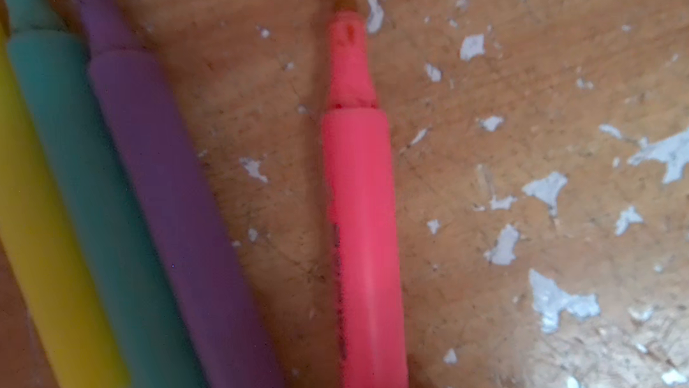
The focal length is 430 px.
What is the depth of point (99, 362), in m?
0.10
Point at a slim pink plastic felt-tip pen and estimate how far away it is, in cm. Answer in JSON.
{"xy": [363, 236], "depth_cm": 8.9}
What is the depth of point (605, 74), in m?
0.10
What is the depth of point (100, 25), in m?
0.10
